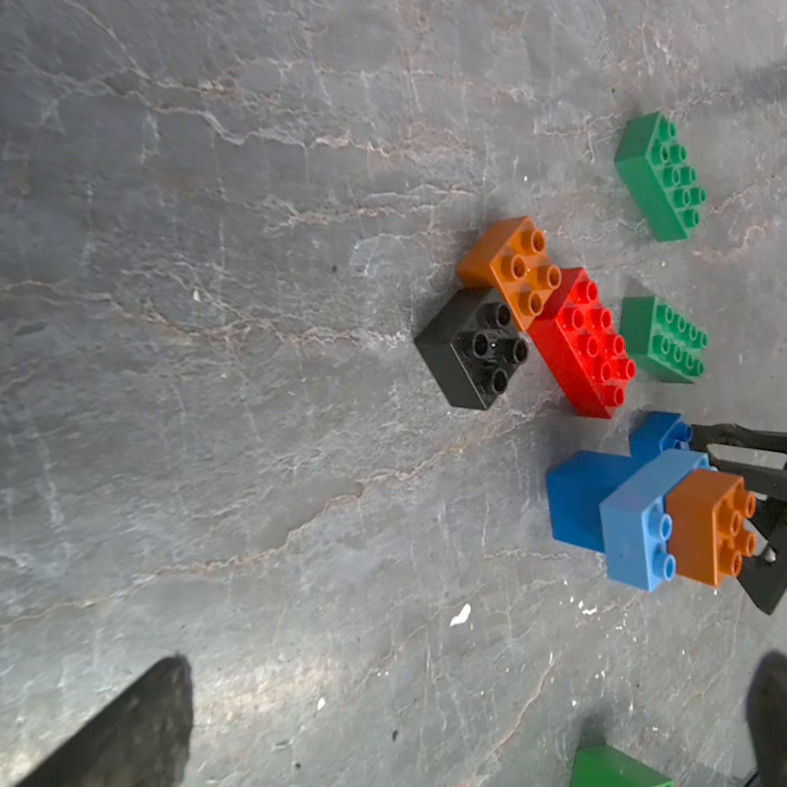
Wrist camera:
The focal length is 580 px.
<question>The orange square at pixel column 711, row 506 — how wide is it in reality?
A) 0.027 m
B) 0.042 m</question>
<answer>A</answer>
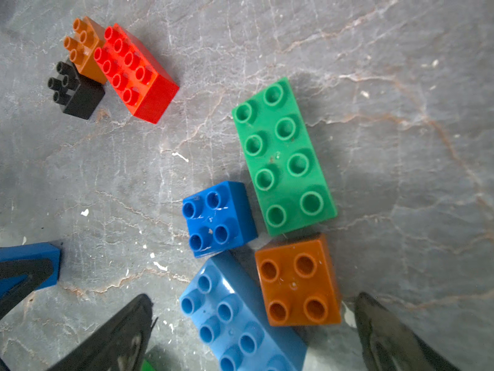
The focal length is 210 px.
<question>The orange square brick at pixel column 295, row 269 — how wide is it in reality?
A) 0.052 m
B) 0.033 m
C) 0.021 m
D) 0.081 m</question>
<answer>B</answer>
